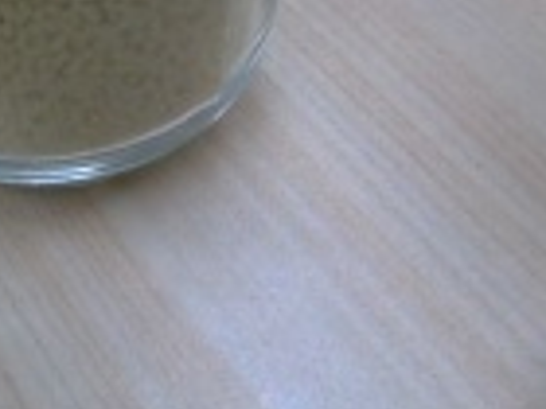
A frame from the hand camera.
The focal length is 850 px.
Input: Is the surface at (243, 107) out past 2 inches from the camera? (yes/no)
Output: yes
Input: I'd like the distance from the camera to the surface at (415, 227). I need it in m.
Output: Roughly 0.110 metres from the viewpoint.
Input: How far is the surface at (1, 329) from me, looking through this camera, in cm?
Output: Somewhere near 9.4 centimetres.
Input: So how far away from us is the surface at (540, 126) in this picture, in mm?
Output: Somewhere near 122 millimetres.
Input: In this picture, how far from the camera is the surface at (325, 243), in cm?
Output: 10.7 centimetres from the camera.
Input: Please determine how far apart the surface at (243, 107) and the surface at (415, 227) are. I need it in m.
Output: Around 0.028 metres.
